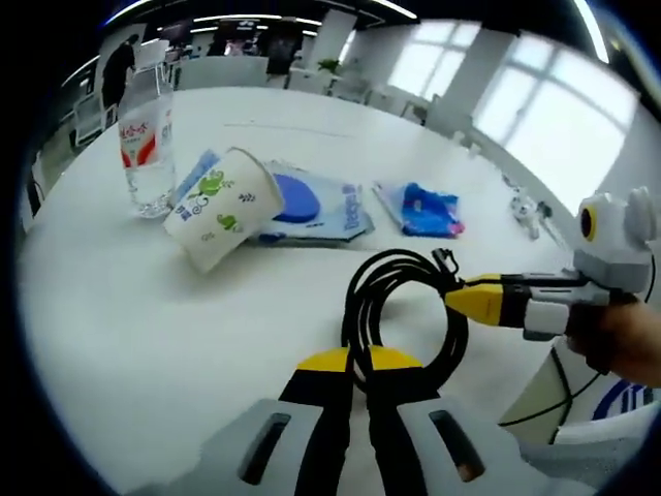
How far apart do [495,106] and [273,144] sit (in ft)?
8.960

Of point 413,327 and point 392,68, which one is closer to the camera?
point 413,327

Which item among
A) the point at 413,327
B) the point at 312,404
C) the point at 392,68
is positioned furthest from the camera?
the point at 392,68

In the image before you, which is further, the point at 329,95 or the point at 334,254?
the point at 329,95

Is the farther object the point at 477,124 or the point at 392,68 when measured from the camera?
the point at 392,68

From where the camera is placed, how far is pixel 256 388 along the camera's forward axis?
11.3cm

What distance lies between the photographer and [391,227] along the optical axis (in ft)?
0.897

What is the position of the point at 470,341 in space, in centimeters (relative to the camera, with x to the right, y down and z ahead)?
(12.4, 9.1, 19.5)

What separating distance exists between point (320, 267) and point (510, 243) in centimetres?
45.0

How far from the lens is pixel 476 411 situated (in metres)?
0.141

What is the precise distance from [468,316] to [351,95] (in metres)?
3.277

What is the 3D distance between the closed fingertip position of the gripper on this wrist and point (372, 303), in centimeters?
3.4

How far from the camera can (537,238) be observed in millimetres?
526

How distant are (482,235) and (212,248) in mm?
424

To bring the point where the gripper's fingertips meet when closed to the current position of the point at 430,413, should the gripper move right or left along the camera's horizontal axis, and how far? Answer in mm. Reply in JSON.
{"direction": "right", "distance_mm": 28}

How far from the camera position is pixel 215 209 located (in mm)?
124

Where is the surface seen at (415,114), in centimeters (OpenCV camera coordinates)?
(86.5, -193.9, 248.8)

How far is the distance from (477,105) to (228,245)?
9.939 ft

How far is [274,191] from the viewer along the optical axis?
153mm

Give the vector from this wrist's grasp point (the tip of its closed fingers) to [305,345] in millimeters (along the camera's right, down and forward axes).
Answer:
(-32, 14, 21)

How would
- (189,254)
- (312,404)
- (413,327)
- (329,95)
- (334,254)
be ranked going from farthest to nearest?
(329,95)
(334,254)
(413,327)
(189,254)
(312,404)

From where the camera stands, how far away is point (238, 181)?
0.133 metres

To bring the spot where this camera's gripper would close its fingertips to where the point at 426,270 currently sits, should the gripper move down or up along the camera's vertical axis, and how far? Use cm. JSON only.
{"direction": "up", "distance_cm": 3.8}

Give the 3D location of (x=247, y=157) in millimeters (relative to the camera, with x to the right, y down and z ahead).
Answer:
(-78, -72, 137)

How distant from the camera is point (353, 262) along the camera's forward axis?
0.213 meters

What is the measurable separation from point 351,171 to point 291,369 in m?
0.305

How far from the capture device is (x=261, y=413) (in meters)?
0.053
